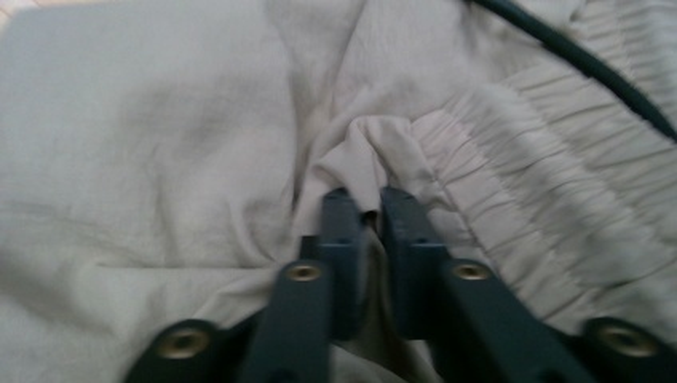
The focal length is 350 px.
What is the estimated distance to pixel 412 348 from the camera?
0.094m

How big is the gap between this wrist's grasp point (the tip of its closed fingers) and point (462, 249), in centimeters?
4.2

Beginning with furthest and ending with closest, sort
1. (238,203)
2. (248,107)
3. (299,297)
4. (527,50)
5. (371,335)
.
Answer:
(527,50)
(248,107)
(238,203)
(371,335)
(299,297)

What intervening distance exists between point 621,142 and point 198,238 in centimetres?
17.8

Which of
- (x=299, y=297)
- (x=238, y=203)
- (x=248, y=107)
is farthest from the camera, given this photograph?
(x=248, y=107)

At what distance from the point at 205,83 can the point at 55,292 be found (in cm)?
8.5

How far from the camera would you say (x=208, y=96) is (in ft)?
0.440

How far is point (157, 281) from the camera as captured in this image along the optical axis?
0.100 m

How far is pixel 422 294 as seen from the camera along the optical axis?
0.077 m

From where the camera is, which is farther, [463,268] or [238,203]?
[238,203]

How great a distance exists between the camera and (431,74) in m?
0.162

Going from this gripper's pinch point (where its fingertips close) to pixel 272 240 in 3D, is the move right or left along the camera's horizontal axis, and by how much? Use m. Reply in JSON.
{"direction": "left", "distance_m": 0.031}

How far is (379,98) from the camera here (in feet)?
0.497

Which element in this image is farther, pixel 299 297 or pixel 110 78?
pixel 110 78

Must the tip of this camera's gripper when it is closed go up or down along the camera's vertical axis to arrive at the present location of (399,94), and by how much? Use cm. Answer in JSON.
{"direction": "up", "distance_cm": 5.0}

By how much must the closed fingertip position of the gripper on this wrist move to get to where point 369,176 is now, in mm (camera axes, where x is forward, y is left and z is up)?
(7, -2, 12)

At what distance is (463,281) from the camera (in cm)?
6.5

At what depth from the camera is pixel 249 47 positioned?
14.9 centimetres

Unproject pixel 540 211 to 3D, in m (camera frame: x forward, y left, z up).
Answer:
(0.136, -0.080, -0.008)

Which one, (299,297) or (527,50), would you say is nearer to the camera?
(299,297)

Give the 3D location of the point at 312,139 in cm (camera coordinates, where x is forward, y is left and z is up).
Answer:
(14.9, 1.1, 2.2)

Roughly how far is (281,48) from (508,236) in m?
0.122

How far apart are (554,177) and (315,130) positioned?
0.098 meters

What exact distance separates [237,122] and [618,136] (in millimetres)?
165

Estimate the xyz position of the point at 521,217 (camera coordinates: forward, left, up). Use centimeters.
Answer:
(13.5, -7.2, -1.0)

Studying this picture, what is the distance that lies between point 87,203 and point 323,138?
0.085m

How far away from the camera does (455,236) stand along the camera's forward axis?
129 millimetres
